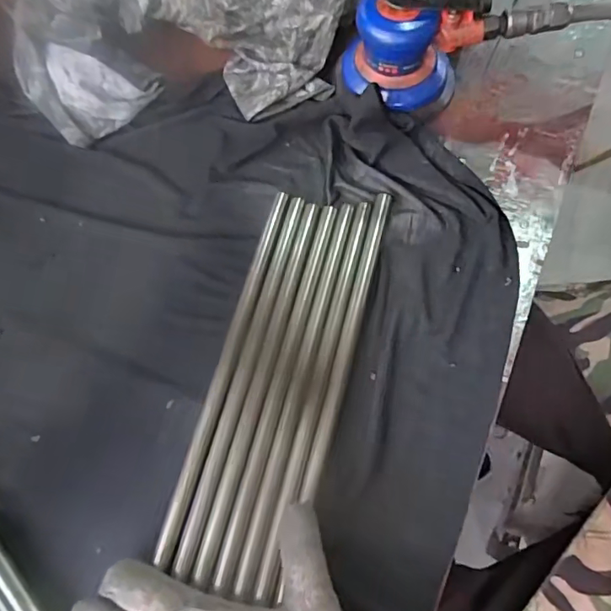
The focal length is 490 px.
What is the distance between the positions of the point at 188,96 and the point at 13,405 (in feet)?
1.03

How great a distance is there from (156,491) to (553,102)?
0.47 m

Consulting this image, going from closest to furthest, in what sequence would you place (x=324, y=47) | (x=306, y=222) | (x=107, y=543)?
(x=107, y=543) < (x=306, y=222) < (x=324, y=47)

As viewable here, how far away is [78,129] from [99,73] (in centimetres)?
5.3

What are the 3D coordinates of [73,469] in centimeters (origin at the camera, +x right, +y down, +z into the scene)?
(-17.1, 12.1, 38.2)

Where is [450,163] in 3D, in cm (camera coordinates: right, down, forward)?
(12.9, -12.7, 42.2)

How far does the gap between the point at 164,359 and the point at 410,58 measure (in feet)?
1.07

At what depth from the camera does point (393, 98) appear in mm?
434

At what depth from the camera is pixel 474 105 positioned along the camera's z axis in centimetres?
44.3

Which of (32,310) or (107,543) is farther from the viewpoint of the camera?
(32,310)

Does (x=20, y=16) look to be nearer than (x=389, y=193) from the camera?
No

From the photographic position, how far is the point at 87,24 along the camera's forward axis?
484mm

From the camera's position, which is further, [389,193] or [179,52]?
[179,52]

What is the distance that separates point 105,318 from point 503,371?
0.32 meters

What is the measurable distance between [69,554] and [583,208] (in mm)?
1241

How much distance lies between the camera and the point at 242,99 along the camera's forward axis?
466 mm

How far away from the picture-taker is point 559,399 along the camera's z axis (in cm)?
44.4

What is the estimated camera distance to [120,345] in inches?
16.06

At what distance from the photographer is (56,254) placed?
1.450ft

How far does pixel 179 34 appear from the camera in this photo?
48.9 cm

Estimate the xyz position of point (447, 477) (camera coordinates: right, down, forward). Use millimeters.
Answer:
(97, 117, 334)

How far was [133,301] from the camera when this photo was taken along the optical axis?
1.371 feet

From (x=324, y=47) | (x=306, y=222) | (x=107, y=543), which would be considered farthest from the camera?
(x=324, y=47)
